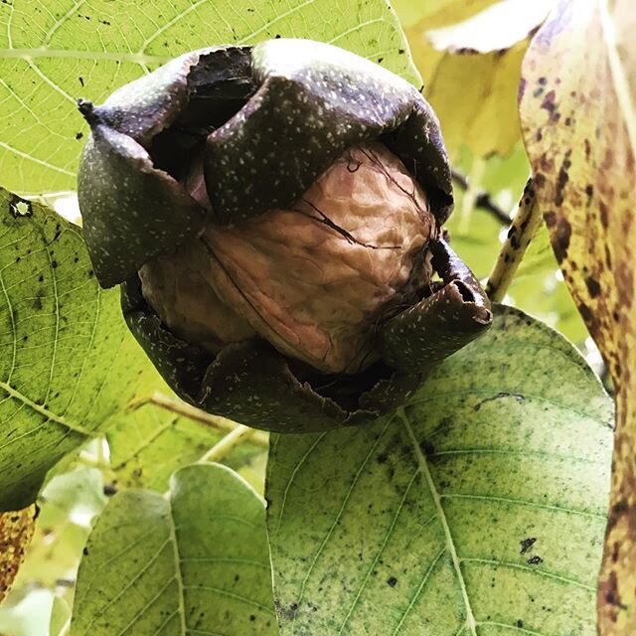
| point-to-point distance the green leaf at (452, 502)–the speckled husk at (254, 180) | 56 mm |
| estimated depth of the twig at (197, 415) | 242 mm |
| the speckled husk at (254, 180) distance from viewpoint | 147 mm |
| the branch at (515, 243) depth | 185 mm |
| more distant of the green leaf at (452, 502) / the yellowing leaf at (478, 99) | the yellowing leaf |
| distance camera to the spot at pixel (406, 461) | 180 mm |
